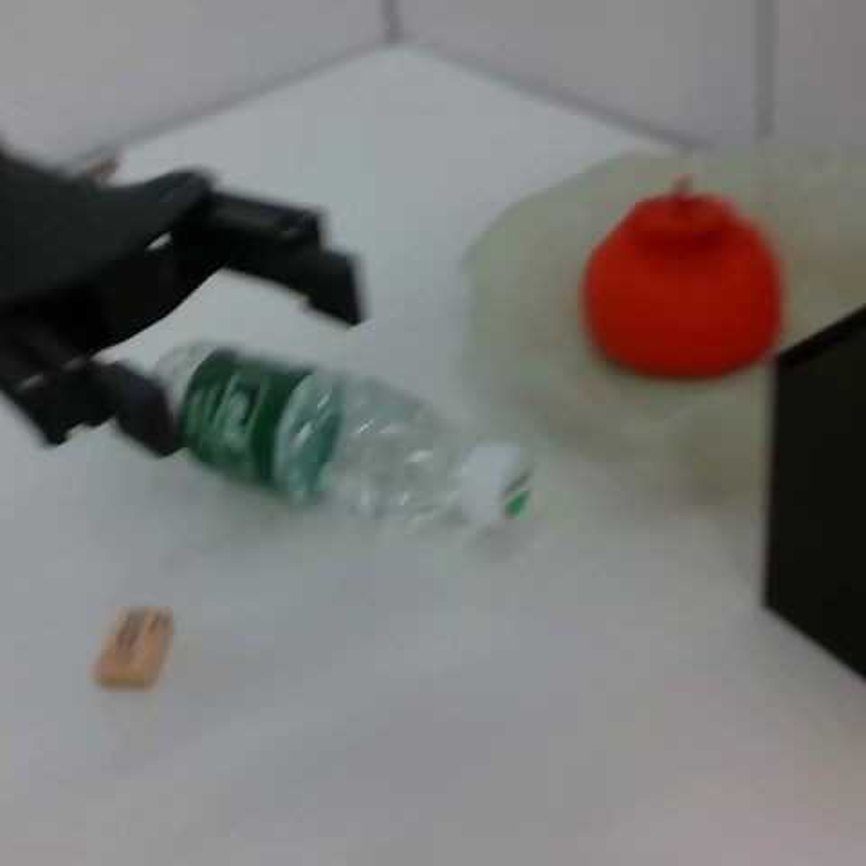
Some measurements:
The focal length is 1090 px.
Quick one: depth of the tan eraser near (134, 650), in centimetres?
42.0
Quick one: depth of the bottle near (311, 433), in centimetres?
44.9
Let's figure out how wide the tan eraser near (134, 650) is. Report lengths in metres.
0.023
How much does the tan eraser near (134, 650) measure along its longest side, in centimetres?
3.3
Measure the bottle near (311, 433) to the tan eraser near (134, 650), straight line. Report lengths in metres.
0.111
